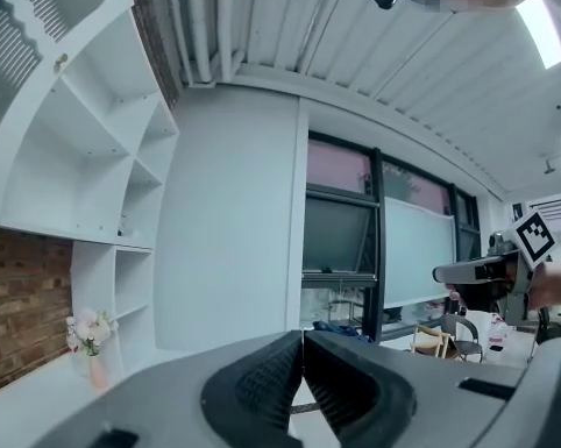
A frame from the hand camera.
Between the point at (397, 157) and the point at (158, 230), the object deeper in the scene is the point at (397, 157).
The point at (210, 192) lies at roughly 3.9 feet from the camera.
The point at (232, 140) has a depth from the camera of 4.3 feet.
